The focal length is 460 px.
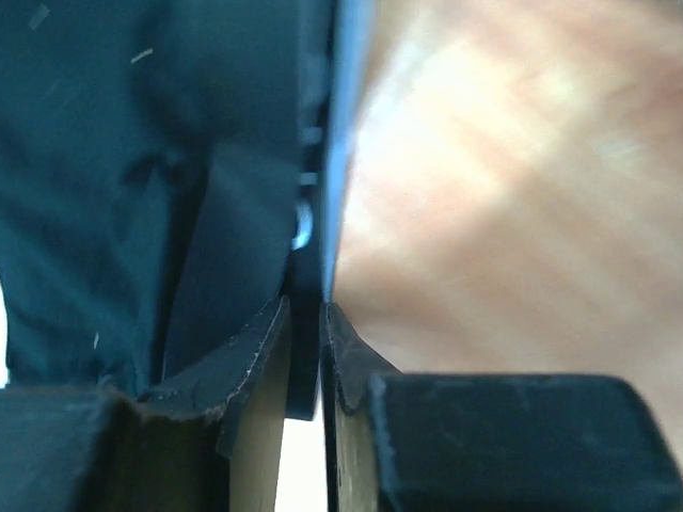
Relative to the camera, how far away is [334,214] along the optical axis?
141 millimetres

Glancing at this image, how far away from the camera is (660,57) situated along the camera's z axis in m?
0.100

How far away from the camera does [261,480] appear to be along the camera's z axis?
92 millimetres

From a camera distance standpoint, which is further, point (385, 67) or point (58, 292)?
point (58, 292)

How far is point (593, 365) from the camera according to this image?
0.126 m

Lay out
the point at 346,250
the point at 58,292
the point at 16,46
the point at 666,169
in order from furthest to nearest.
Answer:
1. the point at 58,292
2. the point at 16,46
3. the point at 346,250
4. the point at 666,169

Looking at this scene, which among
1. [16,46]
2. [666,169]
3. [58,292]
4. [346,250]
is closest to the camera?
[666,169]

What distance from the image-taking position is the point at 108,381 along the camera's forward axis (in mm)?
208

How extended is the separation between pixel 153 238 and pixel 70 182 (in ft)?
0.145

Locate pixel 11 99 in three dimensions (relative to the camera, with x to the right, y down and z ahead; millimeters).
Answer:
(-131, -62, 174)

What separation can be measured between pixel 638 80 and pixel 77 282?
206mm

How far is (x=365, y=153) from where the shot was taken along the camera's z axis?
5.16 inches

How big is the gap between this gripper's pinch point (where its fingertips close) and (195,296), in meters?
0.050

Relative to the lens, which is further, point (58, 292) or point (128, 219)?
point (58, 292)

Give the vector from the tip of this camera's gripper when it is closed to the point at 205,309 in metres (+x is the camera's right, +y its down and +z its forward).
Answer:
(-0.040, 0.004, 0.025)

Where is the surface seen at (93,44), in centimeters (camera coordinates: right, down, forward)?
(-8.5, -7.3, 15.2)

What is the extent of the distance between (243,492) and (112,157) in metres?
0.136

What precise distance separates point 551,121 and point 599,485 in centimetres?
10.0

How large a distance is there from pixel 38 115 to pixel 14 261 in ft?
0.242

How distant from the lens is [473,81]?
0.115m

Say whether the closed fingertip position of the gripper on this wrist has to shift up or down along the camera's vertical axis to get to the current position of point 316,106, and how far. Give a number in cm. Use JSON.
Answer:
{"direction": "up", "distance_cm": 6.0}

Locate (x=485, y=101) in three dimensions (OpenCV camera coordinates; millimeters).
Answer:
(36, -39, 116)

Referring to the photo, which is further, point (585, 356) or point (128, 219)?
point (128, 219)

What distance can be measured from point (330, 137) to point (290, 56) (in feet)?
0.082

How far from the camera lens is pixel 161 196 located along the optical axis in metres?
0.162

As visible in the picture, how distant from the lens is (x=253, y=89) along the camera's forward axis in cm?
13.6

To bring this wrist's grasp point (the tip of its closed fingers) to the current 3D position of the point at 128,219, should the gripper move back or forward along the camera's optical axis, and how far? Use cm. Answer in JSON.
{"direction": "forward", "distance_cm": 2.4}
